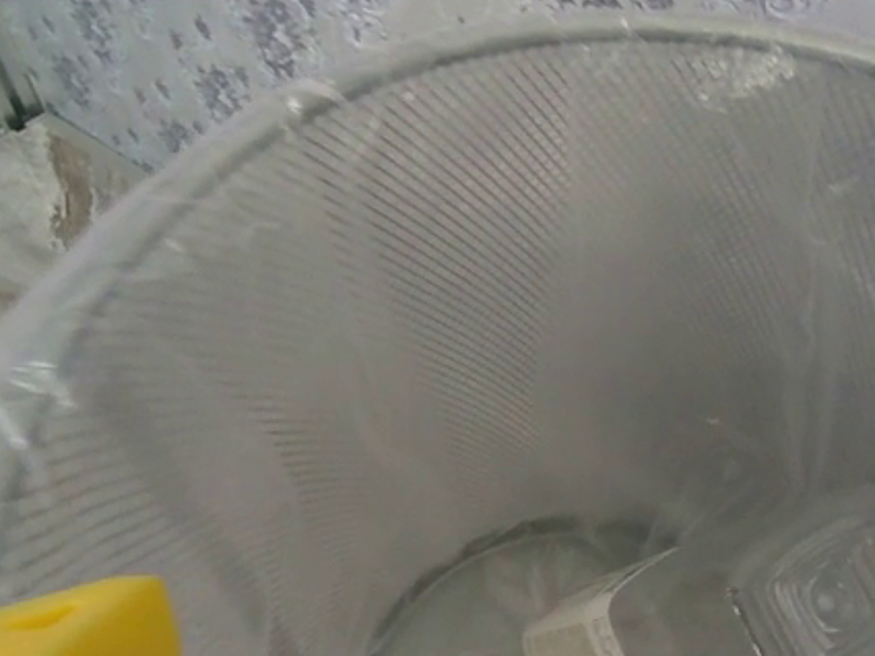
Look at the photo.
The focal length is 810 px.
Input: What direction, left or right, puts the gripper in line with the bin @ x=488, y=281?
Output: left
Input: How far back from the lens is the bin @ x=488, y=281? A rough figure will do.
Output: ~10 in
